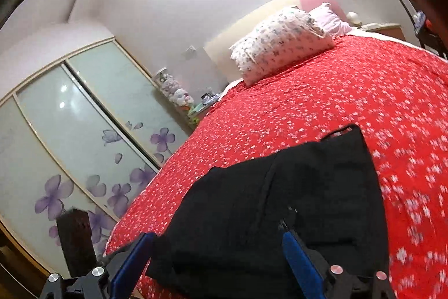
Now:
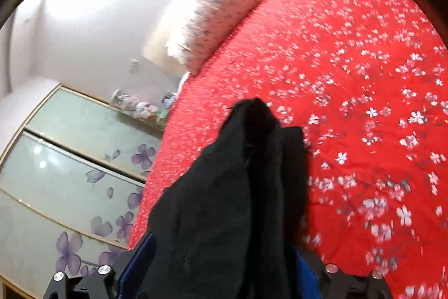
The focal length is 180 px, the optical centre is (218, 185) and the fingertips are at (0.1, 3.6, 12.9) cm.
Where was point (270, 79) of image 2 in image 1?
[340, 116]
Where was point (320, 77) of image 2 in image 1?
[382, 129]
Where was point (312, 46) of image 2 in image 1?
[378, 106]
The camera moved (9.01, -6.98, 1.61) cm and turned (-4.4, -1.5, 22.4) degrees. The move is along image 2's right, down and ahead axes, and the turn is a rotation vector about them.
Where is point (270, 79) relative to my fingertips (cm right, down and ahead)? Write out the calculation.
Same point in image 1: (340, 116)
Lens distortion: too large to triangulate
Depth by eye ≈ 24.0 cm
Right of the camera ≈ 8.1 cm
Down from the camera ≈ -16.7 cm
Offset = (right, down, depth) − fingertips = (8.1, -16.7, 24.0) − (0.1, 3.6, 12.9) = (8.0, -20.3, 11.1) cm
Between the fingers? no
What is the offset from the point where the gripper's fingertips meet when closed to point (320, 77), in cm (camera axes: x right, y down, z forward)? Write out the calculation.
Same point in image 1: (382, 129)
Lens distortion: too large to triangulate
Depth by eye ≈ 14.0 cm
Right of the camera ≈ 10.5 cm
Down from the camera ≈ -11.2 cm
Offset = (right, down, depth) − fingertips = (10.5, -11.2, 14.0) − (0.1, 3.6, 12.9) = (10.4, -14.8, 1.1) cm
Between the fingers? no
